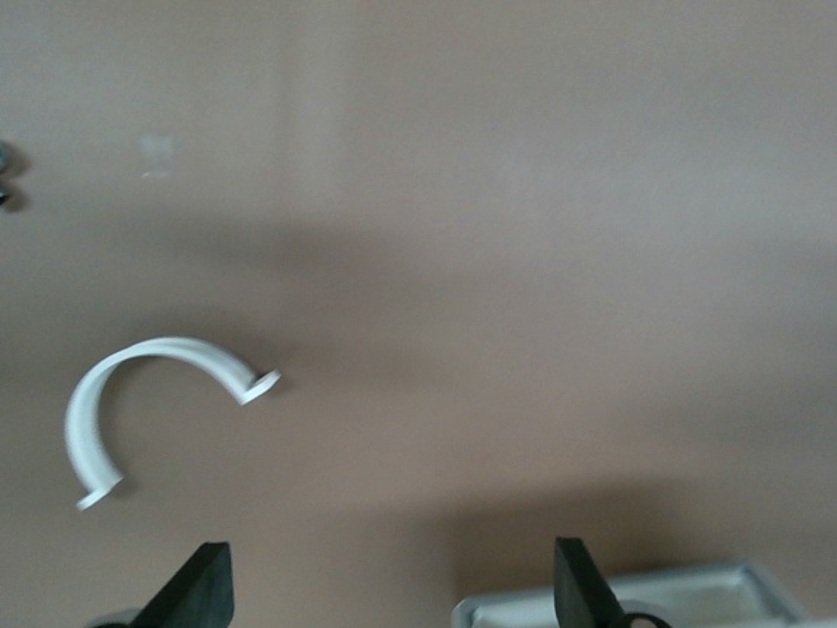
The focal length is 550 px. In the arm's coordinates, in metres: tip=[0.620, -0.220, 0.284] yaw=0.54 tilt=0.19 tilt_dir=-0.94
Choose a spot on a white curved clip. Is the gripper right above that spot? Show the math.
White curved clip: pixel (110, 375)
Where the gripper would land: (411, 323)
Offset right in the image ≈ -0.252 m
Offset up in the image ≈ -0.039 m
Image right, in the arm's axes = (cos(yaw), sin(yaw)) = (cos(0.54), sin(0.54)) = (0.858, 0.514)
Image up, in the arm's axes = (-sin(yaw), cos(yaw)) = (-0.514, 0.858)
Move = offset right × image right + offset up × image up = -0.252 × (0.858, 0.514) + (-0.039) × (-0.514, 0.858) = (-0.196, -0.163) m
Goal = tip + move = (0.620, -0.220) + (-0.196, -0.163) = (0.424, -0.383) m
Distance to move = √((-0.196)² + (-0.163)²) = 0.255 m
Lined up (within 0.02 m)? 0.255 ≥ 0.02, so no
